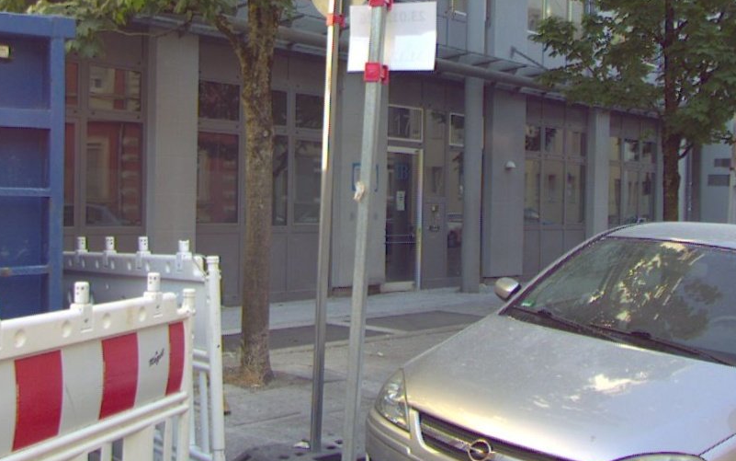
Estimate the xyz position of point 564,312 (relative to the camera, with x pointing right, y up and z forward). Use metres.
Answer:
(0.92, -0.37, 4.46)

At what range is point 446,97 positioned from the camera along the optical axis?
15.8 m

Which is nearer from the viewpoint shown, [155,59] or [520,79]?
[155,59]

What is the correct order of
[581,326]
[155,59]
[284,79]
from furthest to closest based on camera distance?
[284,79] → [155,59] → [581,326]

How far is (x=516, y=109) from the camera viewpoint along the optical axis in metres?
17.1

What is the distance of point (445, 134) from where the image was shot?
16.0 m

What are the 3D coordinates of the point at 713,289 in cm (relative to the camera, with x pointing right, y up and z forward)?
(154, -25, 432)

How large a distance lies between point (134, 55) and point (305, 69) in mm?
3014

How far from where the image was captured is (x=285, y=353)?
8.25m

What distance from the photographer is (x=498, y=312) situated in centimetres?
454

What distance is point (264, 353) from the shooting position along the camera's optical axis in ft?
27.0

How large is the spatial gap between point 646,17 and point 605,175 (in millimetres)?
9472

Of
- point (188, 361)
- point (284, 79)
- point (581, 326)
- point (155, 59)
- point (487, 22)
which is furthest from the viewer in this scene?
point (487, 22)

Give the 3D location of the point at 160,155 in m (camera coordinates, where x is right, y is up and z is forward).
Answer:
(-2.58, 0.88, 11.09)

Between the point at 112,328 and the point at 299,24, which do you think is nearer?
the point at 112,328

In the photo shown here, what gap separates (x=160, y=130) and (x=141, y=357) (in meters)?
4.05

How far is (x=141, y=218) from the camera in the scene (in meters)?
11.1

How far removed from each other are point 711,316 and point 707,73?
28.5 feet

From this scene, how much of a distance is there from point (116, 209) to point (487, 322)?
7322 mm

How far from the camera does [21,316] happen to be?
364 cm

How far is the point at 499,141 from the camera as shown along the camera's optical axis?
661 inches

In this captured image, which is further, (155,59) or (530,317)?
(155,59)

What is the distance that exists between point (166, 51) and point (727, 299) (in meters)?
8.31
